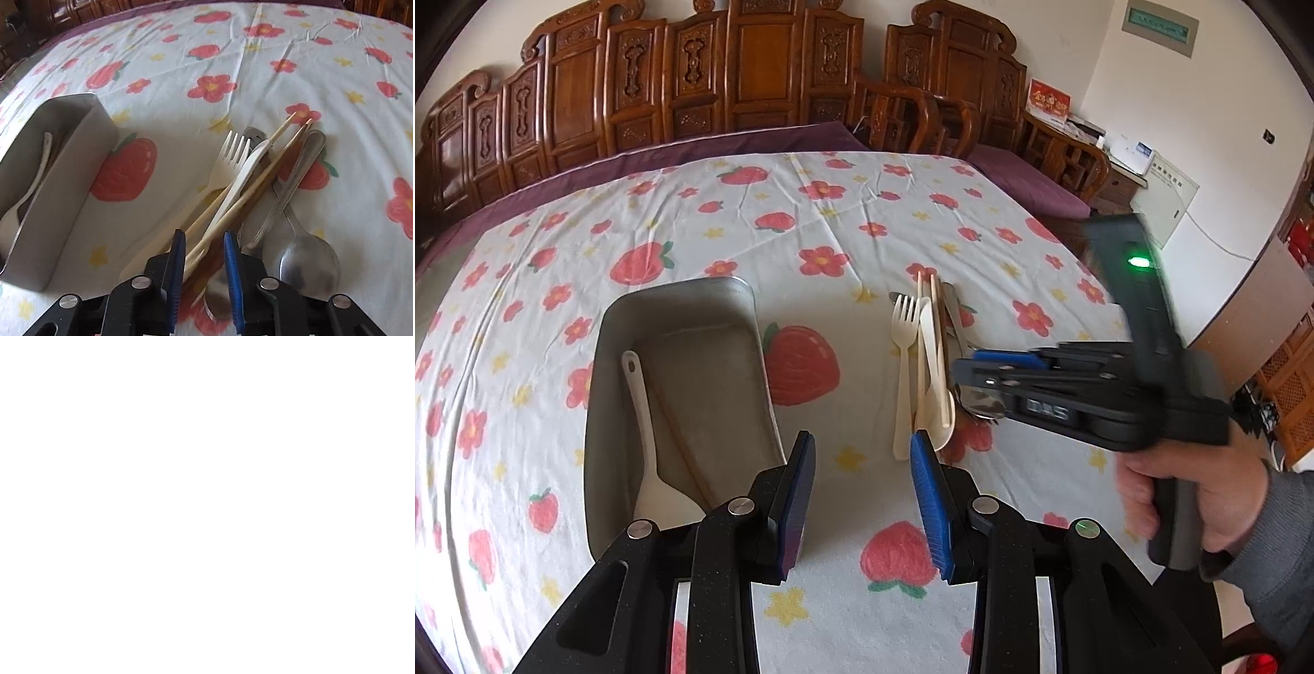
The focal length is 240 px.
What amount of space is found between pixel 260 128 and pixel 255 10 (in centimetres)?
36.3

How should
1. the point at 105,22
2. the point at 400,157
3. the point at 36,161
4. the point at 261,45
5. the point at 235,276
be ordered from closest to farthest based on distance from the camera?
the point at 235,276 → the point at 400,157 → the point at 36,161 → the point at 261,45 → the point at 105,22

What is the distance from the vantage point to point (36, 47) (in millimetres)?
1249

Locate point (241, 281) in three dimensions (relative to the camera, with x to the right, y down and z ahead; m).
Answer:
(0.013, 0.042, 0.081)

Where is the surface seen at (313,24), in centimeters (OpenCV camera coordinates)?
(19.4, -26.4, 34.6)

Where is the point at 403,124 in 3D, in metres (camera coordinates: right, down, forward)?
(0.215, -0.051, 0.189)

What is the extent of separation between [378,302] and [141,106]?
307 millimetres

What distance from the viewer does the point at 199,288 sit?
5.83 inches

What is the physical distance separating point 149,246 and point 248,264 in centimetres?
10.3

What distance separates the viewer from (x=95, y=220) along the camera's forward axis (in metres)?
0.195

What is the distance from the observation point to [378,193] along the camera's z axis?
158mm

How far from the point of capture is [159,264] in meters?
0.091

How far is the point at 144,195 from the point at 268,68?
0.696 ft

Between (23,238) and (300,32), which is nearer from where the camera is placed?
(23,238)

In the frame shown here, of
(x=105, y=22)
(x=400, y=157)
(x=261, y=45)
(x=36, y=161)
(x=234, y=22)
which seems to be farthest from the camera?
(x=105, y=22)

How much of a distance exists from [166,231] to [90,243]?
0.072m

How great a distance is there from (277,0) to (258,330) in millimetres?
1015

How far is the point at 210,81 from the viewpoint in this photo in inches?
10.97

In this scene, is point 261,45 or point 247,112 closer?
point 247,112

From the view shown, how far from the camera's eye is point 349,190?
166 millimetres

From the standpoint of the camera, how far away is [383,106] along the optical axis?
20.8 cm

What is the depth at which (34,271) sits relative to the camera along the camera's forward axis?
149 mm
